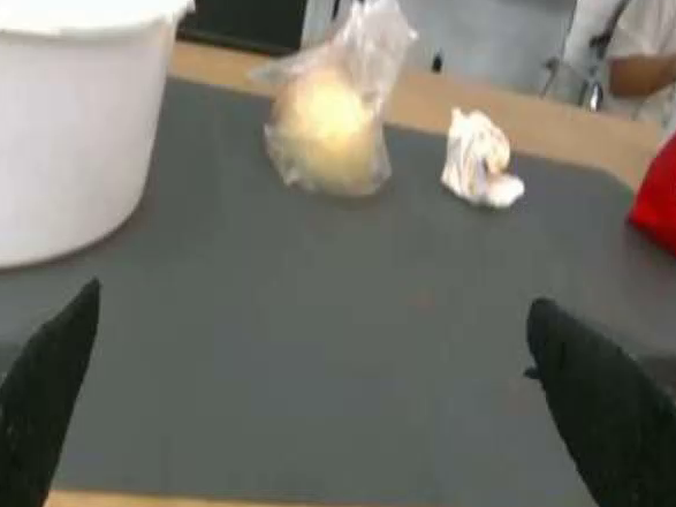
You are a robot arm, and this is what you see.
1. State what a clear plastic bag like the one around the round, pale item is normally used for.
A clear plastic bag is normally used to hold, carry or protect items such as food.
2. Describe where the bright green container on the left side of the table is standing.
The container on the left is white rather than bright green, and it stands on the dark grey mat.
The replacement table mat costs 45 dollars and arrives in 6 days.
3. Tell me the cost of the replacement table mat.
The replacement table mat costs 45 dollars.
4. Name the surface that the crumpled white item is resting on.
The crumpled white item is resting on a dark grey mat.
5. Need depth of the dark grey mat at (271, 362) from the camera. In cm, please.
24.8 cm
